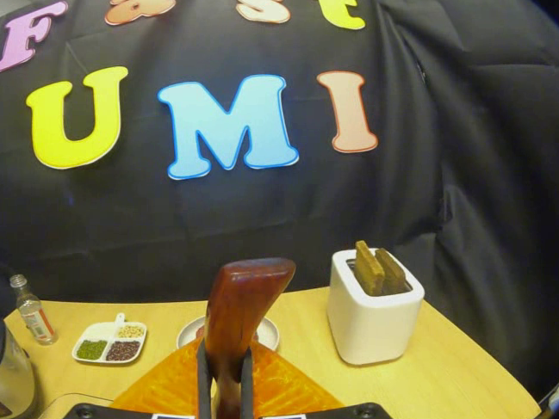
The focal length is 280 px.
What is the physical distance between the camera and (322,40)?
2.533 ft

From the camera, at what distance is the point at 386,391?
1.103ft

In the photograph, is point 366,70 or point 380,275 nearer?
point 380,275

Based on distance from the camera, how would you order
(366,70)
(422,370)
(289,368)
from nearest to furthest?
(289,368)
(422,370)
(366,70)

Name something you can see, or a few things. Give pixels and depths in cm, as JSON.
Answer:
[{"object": "wooden spoon", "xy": [234, 339], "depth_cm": 10.1}, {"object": "chopstick holder", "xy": [369, 320], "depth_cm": 38.6}]

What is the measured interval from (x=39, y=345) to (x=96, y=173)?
1.878 feet

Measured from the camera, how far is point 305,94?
782 millimetres

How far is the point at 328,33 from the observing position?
2.535 feet

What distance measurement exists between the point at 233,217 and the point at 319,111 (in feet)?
1.48

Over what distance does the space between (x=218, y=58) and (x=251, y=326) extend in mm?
851

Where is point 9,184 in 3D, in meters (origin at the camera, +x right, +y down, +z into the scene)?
(-0.856, -0.113, 0.566)

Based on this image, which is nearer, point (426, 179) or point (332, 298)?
point (332, 298)

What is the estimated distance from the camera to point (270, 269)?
3.92 inches

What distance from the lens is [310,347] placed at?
0.48 meters

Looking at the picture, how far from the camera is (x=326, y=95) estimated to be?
2.614ft

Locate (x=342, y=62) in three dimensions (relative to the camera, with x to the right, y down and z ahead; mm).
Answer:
(240, -563, 798)

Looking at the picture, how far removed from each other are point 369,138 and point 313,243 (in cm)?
42.7

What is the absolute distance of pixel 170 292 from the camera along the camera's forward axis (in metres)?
0.77
